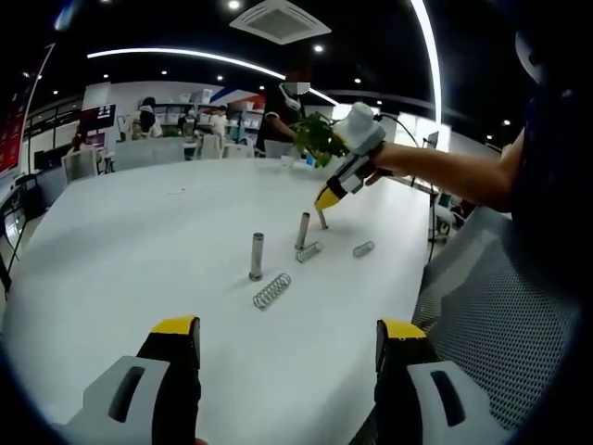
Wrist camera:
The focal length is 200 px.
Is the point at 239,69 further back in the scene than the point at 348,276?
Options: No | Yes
Yes
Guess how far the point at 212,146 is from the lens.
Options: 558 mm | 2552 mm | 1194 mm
2552 mm
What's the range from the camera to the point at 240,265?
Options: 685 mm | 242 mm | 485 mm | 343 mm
242 mm
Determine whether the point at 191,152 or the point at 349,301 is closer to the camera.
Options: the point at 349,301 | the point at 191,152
the point at 349,301
